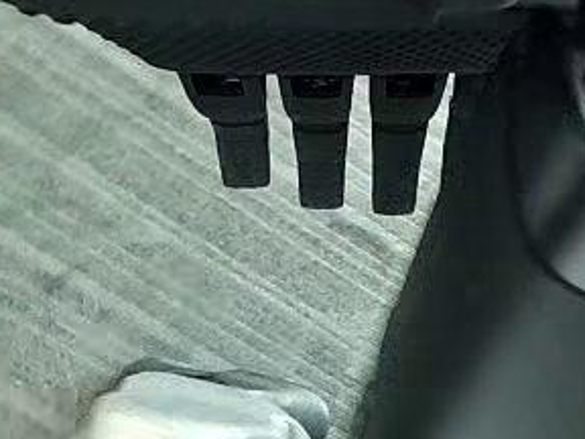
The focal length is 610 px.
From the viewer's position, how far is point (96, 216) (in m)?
0.584

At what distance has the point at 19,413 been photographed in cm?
56.2

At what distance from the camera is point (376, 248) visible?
0.610 meters

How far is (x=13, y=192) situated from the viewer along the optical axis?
578 millimetres

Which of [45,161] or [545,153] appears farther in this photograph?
[45,161]

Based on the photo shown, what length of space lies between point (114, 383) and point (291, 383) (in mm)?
155

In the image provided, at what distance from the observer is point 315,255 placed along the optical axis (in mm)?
602

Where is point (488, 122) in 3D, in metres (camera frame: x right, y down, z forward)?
(0.020, -0.010, 0.061)

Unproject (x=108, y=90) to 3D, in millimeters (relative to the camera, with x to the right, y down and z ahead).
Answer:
(-170, -122, 595)

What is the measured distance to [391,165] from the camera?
158mm

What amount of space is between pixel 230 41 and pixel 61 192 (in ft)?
1.773

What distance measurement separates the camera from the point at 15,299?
0.571 metres

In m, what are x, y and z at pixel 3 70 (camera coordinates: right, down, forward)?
(-0.259, -0.136, 0.584)

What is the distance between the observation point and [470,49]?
0.236 ft

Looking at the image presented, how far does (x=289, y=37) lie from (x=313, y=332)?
534 millimetres

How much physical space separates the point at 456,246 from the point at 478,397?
18mm

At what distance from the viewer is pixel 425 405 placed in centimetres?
7.6

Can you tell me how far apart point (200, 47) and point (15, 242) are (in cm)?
54.5

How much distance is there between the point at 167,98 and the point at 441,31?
0.557 meters

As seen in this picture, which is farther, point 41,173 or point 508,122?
point 41,173

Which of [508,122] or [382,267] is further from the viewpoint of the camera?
[382,267]
